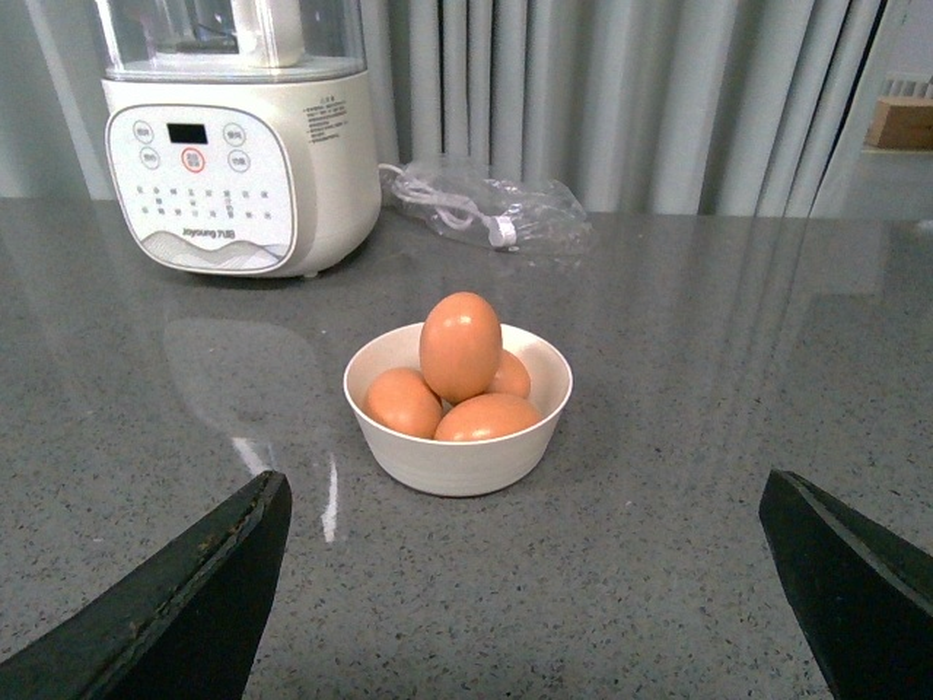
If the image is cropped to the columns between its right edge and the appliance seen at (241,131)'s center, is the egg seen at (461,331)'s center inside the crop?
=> yes
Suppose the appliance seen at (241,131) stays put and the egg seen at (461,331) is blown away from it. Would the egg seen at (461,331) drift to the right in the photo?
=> yes
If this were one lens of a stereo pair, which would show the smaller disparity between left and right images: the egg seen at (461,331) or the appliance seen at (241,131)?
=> the appliance
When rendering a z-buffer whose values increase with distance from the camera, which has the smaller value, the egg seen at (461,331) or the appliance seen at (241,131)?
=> the egg
